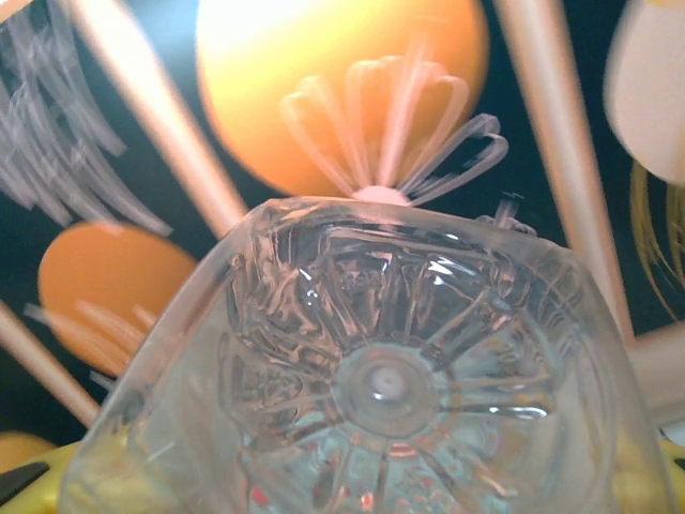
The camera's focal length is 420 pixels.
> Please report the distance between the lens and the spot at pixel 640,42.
around 37.9 cm
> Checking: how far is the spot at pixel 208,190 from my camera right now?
around 45.5 cm
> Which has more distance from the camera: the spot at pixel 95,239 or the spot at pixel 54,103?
the spot at pixel 95,239
